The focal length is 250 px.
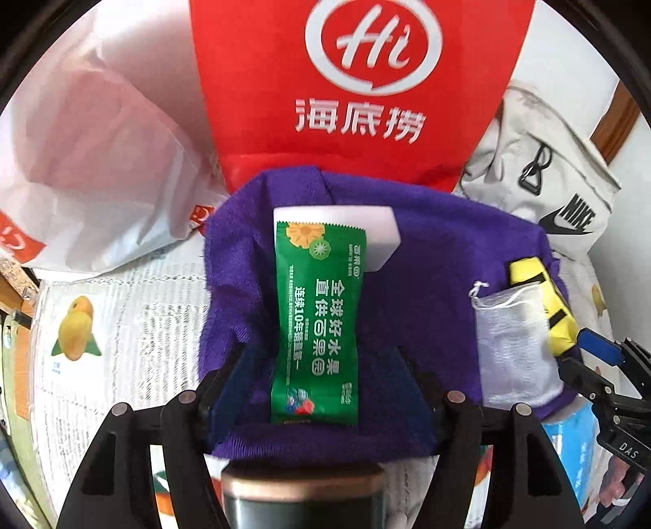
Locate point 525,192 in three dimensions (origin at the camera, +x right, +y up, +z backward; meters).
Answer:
(0.226, 0.100, -0.195)

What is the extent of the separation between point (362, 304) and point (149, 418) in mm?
155

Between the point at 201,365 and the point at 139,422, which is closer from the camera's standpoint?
the point at 139,422

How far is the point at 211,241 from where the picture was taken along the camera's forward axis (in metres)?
0.147

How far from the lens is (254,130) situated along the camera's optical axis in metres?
0.158

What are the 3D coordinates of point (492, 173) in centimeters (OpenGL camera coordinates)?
(19.2, 12.3, -21.4)

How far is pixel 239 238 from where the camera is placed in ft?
0.513

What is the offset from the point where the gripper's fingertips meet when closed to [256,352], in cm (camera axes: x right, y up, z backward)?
(-3.1, 0.2, 1.7)

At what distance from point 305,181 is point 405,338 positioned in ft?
0.475

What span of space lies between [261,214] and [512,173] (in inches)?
10.34

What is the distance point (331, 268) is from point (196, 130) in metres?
0.169

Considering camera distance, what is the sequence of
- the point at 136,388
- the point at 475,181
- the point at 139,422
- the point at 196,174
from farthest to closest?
1. the point at 475,181
2. the point at 196,174
3. the point at 136,388
4. the point at 139,422

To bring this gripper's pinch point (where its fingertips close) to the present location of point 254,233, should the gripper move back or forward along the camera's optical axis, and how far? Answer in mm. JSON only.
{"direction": "forward", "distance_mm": 34}

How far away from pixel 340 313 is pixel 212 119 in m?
0.167

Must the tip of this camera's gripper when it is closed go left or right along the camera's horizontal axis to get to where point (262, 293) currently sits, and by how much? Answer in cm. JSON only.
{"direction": "left", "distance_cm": 3.6}

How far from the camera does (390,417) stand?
0.147 m

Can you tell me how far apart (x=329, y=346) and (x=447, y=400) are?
0.279 ft

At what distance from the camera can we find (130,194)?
12.6 cm

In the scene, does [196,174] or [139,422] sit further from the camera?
[196,174]

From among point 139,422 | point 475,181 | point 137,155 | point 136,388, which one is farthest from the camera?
point 475,181

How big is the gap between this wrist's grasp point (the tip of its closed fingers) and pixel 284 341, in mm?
25

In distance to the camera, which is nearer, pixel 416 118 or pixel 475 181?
pixel 416 118

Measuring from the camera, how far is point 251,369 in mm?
105

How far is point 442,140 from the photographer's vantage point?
162mm

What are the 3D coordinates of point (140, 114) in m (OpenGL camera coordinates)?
(-0.123, 0.114, -0.107)

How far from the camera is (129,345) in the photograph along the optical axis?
15.3cm

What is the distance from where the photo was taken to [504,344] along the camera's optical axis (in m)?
0.166
